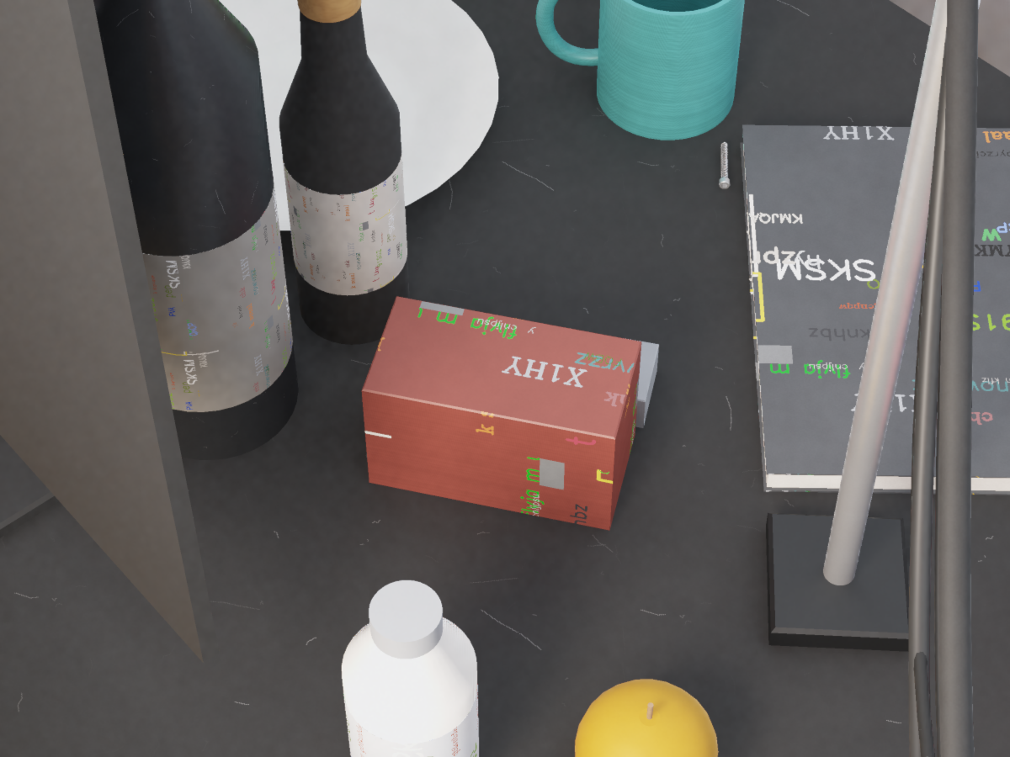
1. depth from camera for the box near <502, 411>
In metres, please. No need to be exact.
1.04 m
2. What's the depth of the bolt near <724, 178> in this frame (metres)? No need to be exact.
1.24 m
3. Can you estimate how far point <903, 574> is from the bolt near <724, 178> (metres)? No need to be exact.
0.28 m
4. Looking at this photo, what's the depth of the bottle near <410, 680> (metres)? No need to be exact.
0.90 m
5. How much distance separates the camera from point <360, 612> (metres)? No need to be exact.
1.06 m
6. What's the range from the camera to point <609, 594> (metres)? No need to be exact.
1.07 m
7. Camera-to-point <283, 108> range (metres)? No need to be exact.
1.07 m
